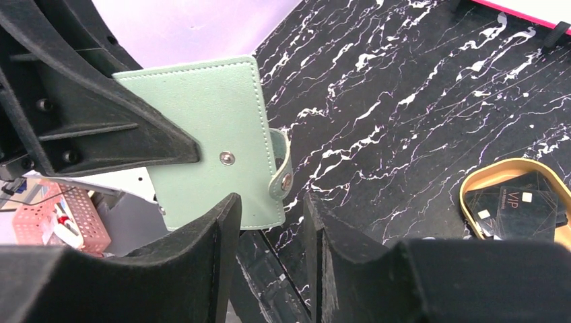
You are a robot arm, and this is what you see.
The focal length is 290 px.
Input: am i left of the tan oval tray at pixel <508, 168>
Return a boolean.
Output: True
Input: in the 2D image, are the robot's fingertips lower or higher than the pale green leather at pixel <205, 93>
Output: In the 2D image, the robot's fingertips appear lower than the pale green leather at pixel <205, 93>.
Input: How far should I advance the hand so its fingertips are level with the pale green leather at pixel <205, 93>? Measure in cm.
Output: Estimated 3.9 cm.
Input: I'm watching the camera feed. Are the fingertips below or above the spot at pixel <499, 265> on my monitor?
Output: The fingertips appear above the spot at pixel <499, 265> in the photo.
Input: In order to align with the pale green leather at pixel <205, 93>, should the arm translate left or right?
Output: It's left for the pale green leather at pixel <205, 93>.
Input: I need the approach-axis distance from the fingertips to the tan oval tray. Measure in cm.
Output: 14.2 cm more.
